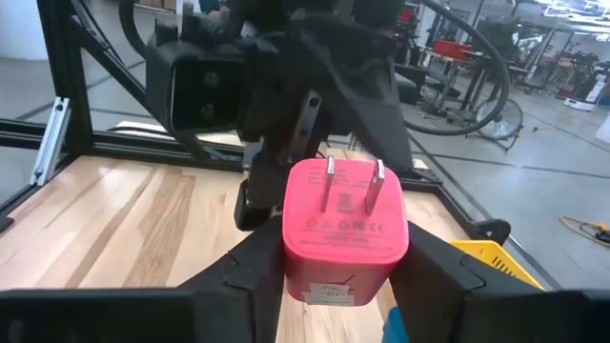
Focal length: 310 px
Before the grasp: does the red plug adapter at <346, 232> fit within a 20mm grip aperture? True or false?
false
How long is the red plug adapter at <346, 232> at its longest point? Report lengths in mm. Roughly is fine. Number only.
49
